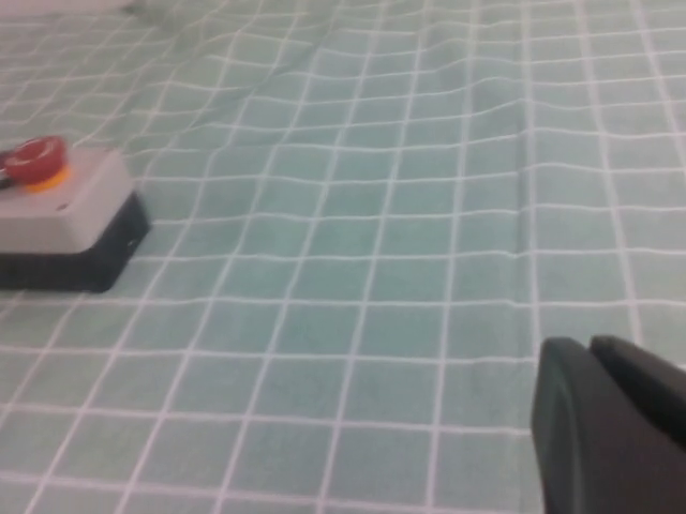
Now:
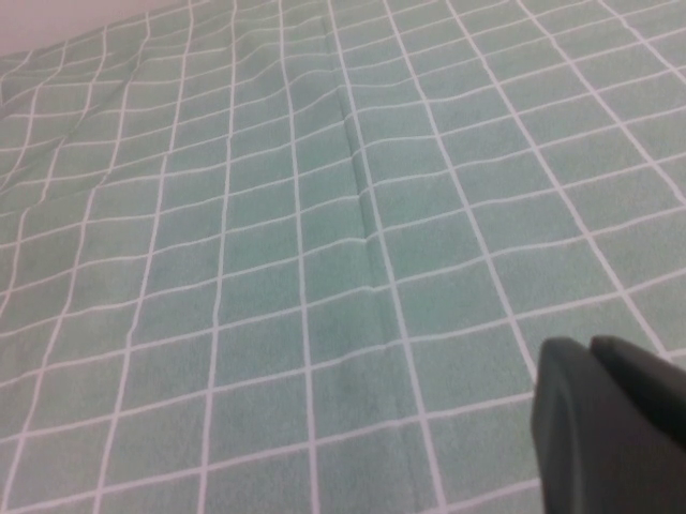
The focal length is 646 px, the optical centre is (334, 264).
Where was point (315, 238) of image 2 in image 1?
[469, 242]
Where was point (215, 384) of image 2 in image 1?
[357, 353]
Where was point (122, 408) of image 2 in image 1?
[274, 351]
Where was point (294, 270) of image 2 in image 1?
[444, 267]
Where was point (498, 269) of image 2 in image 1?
[642, 317]
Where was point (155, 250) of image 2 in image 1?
[320, 216]
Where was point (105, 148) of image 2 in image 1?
[288, 108]
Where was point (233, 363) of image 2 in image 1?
[375, 338]
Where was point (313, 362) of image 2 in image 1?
[448, 356]
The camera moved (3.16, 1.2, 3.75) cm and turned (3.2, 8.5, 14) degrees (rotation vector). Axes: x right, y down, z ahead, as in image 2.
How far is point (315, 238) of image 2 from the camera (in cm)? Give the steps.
Match in image 1: (469, 242)
Lens distortion: small
With the camera's turn undone = (469, 242) rotated by (-3.2, -8.5, -14) degrees = (367, 258)
Shift in x = 367 - 315 = 52 px
Pixels from centre = 367 - 334 = 33 px
Depth = (focal length · move right - pixels from centre · move ahead) / shift = (646 · 3.16 - 33 · 3.75) / 52 = (2041.36 - 123.75) / 52 = 1917.61 / 52 = 36.9 cm
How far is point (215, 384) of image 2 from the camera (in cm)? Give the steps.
Match in image 1: (357, 353)
Lens distortion: small
With the camera's turn undone = (357, 353) rotated by (-3.2, -8.5, -14) degrees = (287, 394)
Shift in x = 287 - 215 = 72 px
Pixels from centre = 287 - 334 = -47 px
Depth = (focal length · move right - pixels from centre · move ahead) / shift = (646 · 3.16 - (-47) · 3.75) / 72 = (2041.36 - (-176.25)) / 72 = 2217.61 / 72 = 30.8 cm
